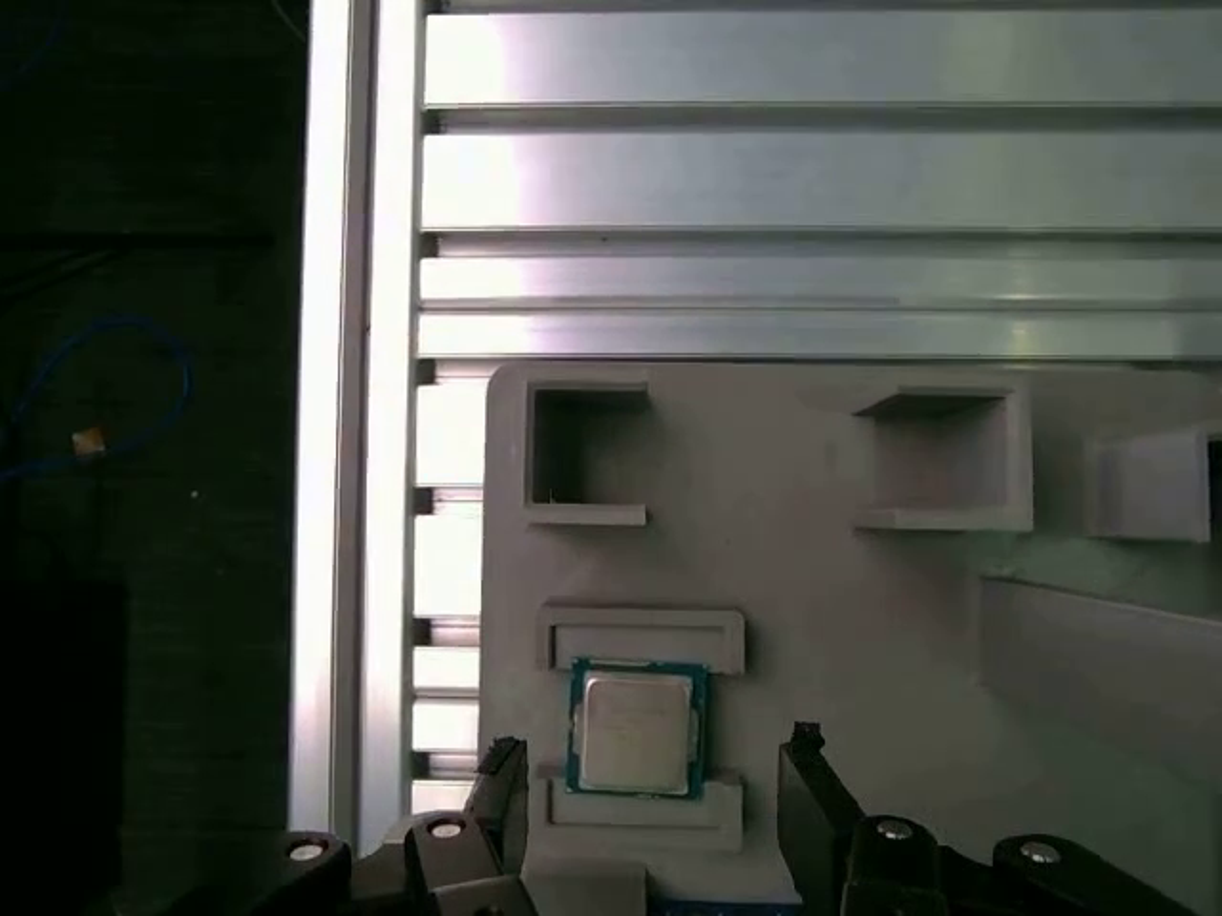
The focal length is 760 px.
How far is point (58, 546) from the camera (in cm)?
111.1
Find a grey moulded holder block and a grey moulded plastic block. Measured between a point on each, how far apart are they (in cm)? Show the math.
Grey moulded holder block: pixel (951, 443), depth ~ 21.3 cm
Grey moulded plastic block: pixel (642, 634), depth ~ 21.3 cm
Offset in the image plane ~ 10.2 cm
Depth offset = 21.3 - 21.3 = 0.0 cm
Total distance = sqrt(offset in the image plane**2 + depth offset**2) = sqrt(10.2**2 + 0.0**2) = 10.2 cm
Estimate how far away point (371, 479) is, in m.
0.23
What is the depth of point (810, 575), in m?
0.22
